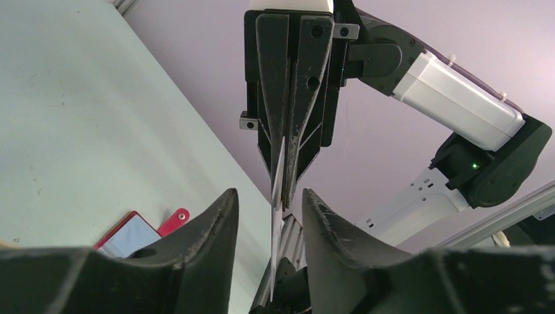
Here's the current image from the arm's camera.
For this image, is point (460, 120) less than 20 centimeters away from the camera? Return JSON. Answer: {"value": false}
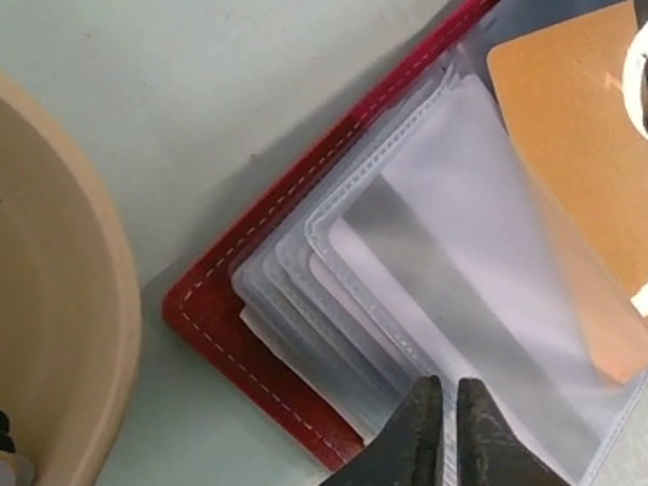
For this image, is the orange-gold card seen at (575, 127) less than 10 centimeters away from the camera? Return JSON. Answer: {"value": false}
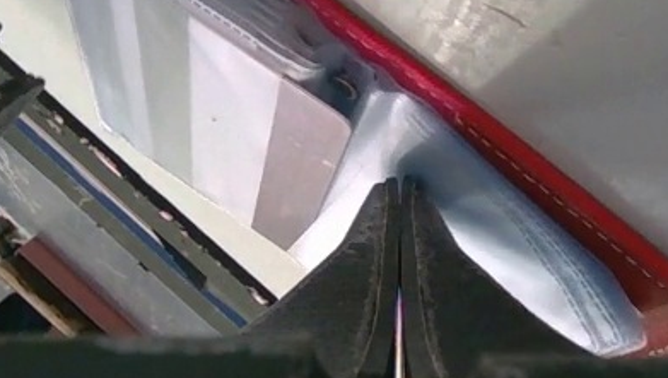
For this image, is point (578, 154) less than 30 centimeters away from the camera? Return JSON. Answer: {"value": true}
